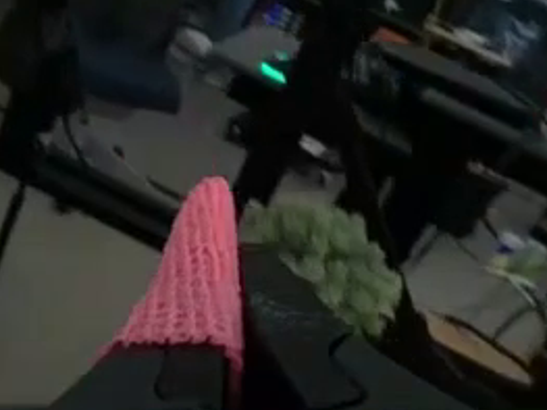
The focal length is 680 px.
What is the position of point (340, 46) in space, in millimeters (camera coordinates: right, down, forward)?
(56, -139, 605)

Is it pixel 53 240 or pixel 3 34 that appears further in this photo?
pixel 53 240

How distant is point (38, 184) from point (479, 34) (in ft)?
12.31

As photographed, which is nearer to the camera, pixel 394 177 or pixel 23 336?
pixel 394 177

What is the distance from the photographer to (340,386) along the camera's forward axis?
0.213ft

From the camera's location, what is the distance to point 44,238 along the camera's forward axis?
1.99 meters

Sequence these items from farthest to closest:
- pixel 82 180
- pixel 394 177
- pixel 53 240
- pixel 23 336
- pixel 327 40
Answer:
pixel 53 240
pixel 23 336
pixel 394 177
pixel 82 180
pixel 327 40

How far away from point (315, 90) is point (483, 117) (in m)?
0.50

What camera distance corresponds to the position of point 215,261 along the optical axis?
9.7 cm

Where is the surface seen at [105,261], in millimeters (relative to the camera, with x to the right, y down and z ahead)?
(-522, 175, 2049)

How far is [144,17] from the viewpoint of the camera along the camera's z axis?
243.7 centimetres

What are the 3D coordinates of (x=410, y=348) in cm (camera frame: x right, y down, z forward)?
(12.9, 13.9, 70.8)

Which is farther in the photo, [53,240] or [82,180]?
[53,240]

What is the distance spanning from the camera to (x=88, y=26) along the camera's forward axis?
7.623ft

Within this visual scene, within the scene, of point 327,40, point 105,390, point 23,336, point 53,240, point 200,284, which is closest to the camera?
point 105,390

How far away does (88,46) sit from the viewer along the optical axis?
89.64 inches

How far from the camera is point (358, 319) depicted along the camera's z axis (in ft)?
1.87

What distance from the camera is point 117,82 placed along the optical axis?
2.17 metres

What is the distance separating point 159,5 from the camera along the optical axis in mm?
2460

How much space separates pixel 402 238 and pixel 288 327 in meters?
1.06

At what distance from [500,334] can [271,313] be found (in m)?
0.85

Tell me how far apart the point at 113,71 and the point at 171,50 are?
1.541 ft

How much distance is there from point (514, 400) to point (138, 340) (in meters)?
0.72
